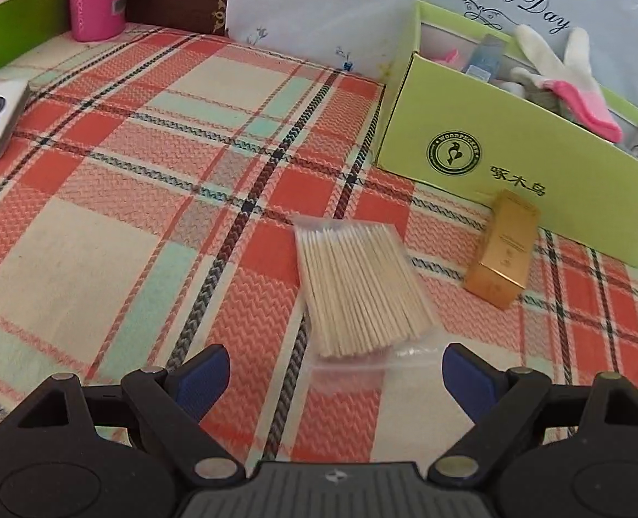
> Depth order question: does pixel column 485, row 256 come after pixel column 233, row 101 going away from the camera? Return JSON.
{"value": false}
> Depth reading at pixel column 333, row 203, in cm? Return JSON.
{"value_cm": 24}
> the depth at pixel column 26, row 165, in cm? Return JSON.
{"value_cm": 21}
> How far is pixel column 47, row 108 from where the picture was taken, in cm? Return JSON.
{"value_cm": 25}
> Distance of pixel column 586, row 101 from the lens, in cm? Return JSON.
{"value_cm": 23}
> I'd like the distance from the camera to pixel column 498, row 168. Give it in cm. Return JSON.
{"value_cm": 25}
